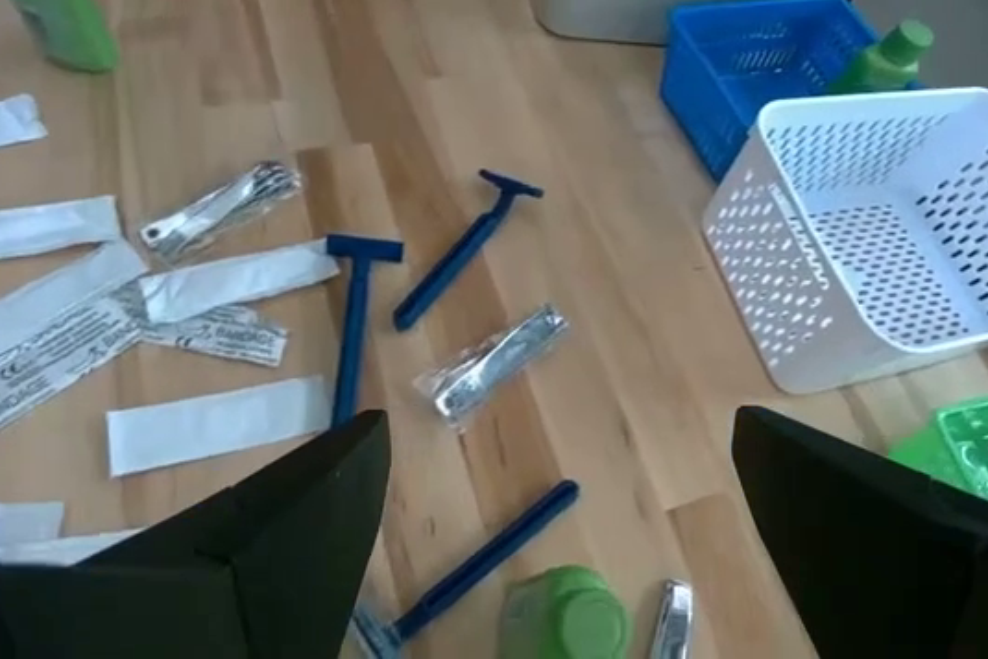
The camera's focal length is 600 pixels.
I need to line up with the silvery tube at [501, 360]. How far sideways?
19 millimetres left.
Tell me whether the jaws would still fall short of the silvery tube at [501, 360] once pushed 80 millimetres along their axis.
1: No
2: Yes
2
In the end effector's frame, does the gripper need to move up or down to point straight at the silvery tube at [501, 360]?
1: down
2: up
1
